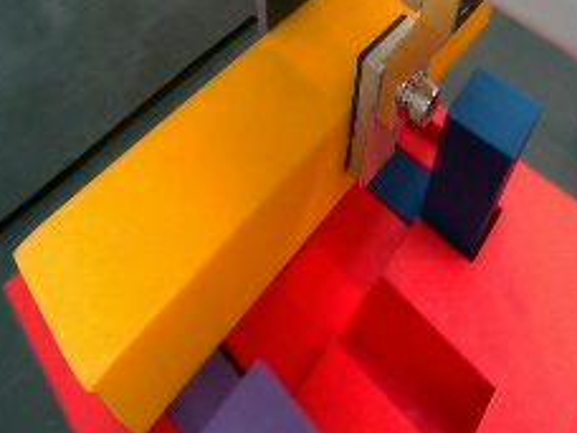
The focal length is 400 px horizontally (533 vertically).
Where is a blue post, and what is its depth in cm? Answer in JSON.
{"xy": [477, 163], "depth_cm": 16.6}
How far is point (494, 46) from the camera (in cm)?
35.7
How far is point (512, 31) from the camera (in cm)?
36.5
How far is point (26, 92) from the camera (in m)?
0.29
